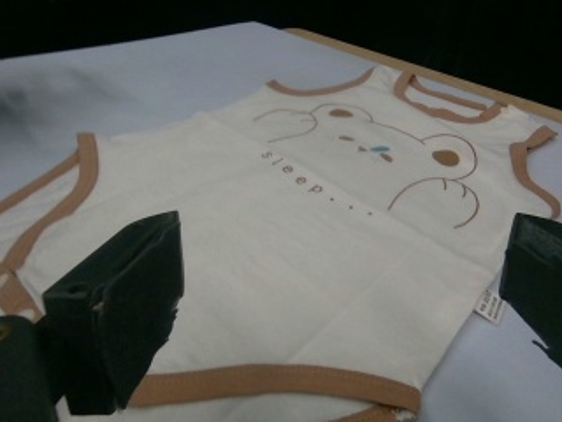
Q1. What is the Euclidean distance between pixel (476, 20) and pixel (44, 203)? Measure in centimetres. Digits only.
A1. 183.3

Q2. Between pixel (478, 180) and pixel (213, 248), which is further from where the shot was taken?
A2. pixel (478, 180)

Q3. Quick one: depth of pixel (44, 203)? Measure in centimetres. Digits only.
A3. 25.3

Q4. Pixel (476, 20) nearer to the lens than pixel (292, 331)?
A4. No

